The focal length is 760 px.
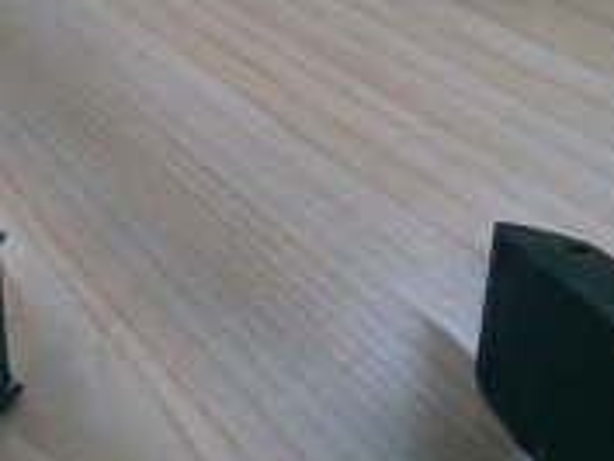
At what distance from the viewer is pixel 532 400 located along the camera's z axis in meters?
0.088

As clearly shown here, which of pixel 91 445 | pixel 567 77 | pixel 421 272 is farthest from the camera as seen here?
pixel 567 77

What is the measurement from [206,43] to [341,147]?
32 mm

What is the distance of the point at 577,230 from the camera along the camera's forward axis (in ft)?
0.416

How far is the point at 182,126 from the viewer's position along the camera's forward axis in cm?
12.6

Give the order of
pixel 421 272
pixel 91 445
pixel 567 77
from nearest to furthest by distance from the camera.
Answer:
pixel 91 445 < pixel 421 272 < pixel 567 77

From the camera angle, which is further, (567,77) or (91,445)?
(567,77)

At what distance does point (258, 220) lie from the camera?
0.391 feet

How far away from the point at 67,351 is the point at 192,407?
0.064 ft

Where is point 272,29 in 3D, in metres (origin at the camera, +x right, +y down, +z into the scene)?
(-0.007, -0.037, 0.140)

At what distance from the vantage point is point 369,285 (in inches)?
4.58

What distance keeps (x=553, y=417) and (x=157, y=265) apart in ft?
0.189

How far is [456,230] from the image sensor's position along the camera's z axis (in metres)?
0.124

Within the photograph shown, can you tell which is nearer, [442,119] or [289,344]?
[289,344]

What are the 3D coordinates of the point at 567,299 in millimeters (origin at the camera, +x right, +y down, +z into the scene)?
(26, 7, 82)

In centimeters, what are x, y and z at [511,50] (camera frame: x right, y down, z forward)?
(3.6, -3.3, 14.5)

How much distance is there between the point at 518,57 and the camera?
0.473ft

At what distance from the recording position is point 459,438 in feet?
0.351

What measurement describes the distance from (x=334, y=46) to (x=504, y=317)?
0.067 metres

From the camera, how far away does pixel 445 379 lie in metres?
0.111

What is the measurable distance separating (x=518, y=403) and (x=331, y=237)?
4.0 centimetres

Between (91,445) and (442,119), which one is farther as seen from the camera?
(442,119)
